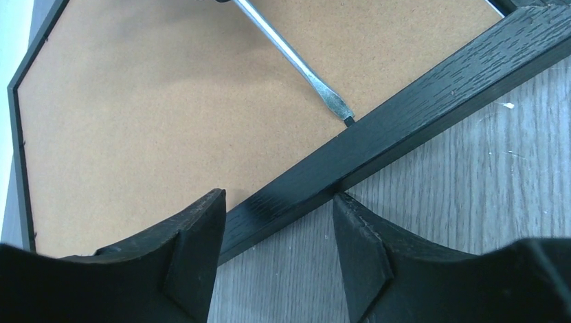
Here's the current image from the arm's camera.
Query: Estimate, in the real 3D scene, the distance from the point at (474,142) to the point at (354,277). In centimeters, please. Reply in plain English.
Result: The segment joining the point at (474,142) and the point at (354,277) has a length of 7.6 cm.
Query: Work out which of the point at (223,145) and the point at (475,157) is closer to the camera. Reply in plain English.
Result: Of the point at (223,145) and the point at (475,157), the shallower in depth is the point at (475,157).
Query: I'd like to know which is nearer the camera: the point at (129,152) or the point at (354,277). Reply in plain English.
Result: Weighing the point at (129,152) against the point at (354,277) for camera distance, the nearer is the point at (354,277).
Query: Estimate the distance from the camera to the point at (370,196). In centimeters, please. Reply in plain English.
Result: By my estimate, the point at (370,196) is 14.6 cm from the camera.
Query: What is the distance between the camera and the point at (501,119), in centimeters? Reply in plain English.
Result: From the viewpoint of this photo, the point at (501,119) is 12.0 cm away.
